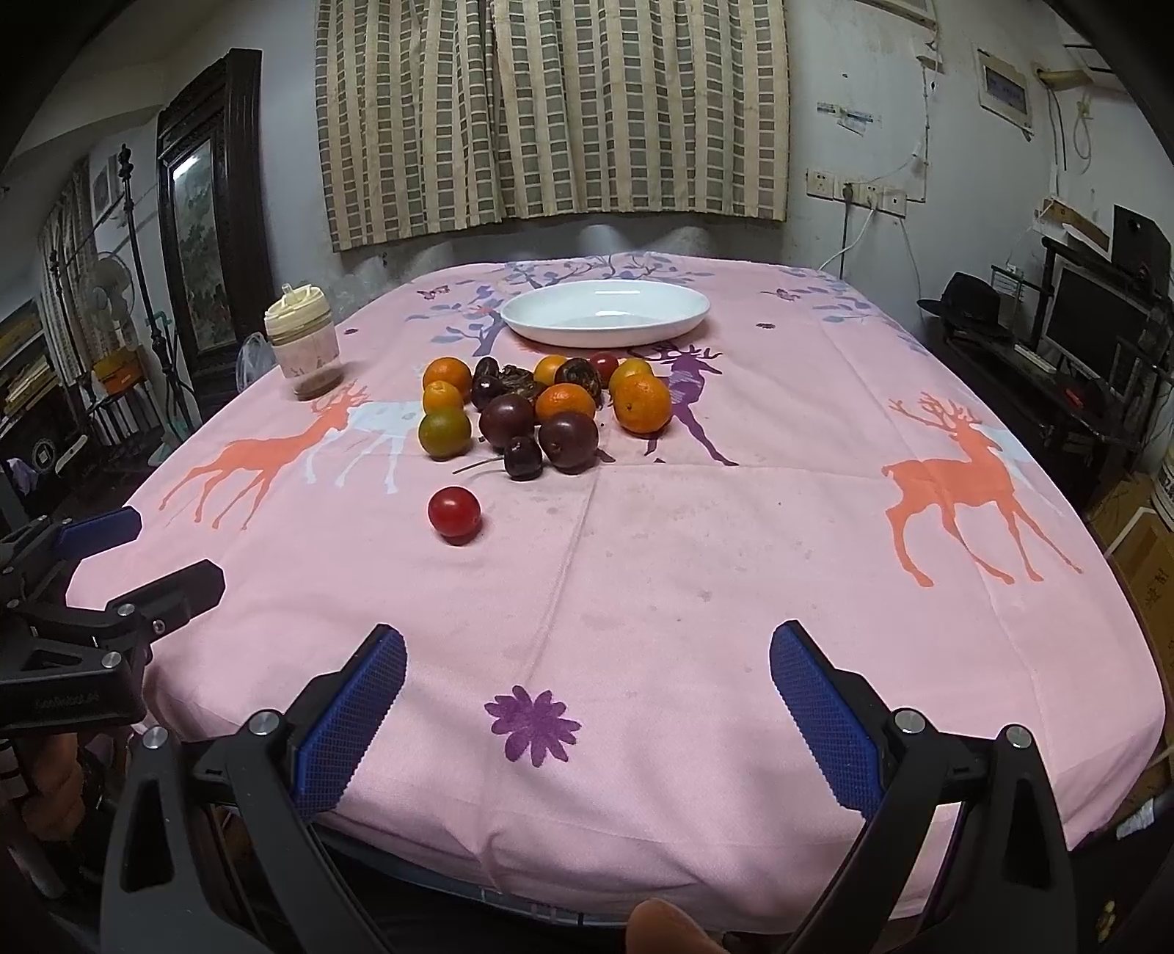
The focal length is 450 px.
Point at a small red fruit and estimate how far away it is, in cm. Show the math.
Pixel: (454, 511)
Edges: (454, 486), (454, 539)
Size in the image = 539 − 486 = 53 px
Real size ≈ 3.0 cm
Depth = focal length × real size / size in the image = 450 × 3.0 / 53 = 25.5 cm
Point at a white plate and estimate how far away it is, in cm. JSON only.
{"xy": [617, 312], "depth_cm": 56.6}
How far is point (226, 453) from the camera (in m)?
0.363
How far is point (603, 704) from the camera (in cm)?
15.9
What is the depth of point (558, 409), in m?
0.311
